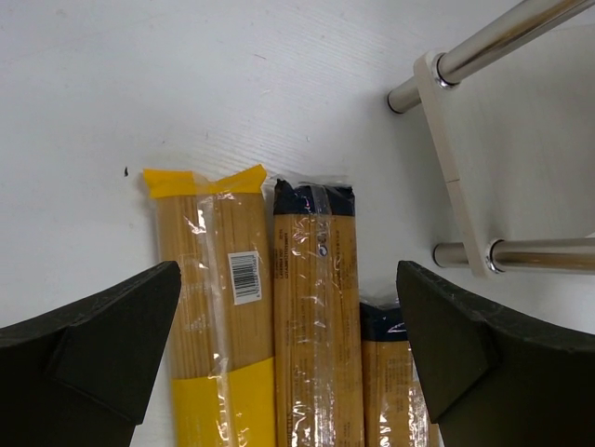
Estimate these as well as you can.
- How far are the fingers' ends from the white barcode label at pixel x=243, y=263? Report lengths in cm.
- 12.9 cm
